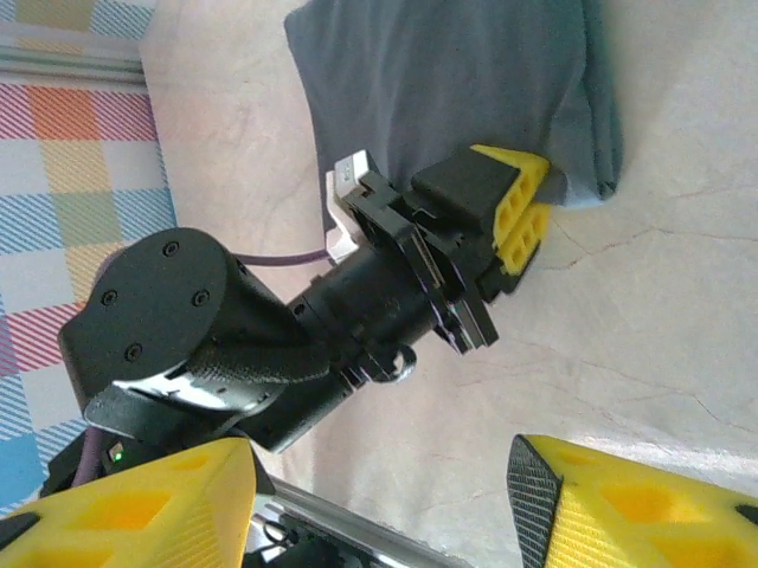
Based on the wrist camera, what up or down move of the end effector aligns it with the grey cloth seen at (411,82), in centimetres? Tell me briefly.
Answer:
5.7 centimetres up in the tool frame.
The grey cloth — depth, in centimetres? Tell me briefly.
Answer:
About 33.3 centimetres from the camera.
How far does the grey cloth sit to either side of the jaws, in centimetres? Tell me briefly.
Answer:
Estimate: 2.4 centimetres right.
